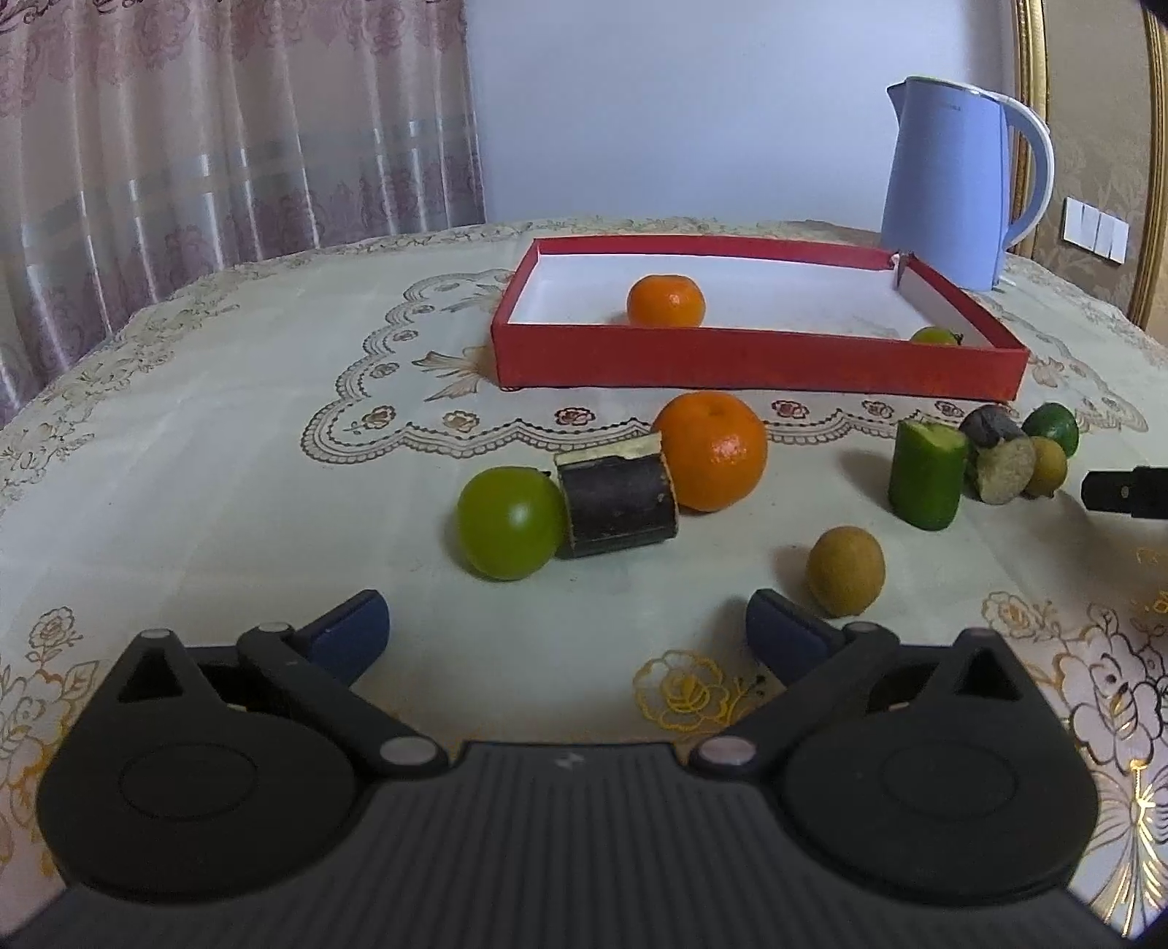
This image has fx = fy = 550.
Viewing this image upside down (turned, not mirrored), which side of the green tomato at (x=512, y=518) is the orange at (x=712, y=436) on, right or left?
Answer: left
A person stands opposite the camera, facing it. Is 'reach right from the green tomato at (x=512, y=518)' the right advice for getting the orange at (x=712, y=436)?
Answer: no
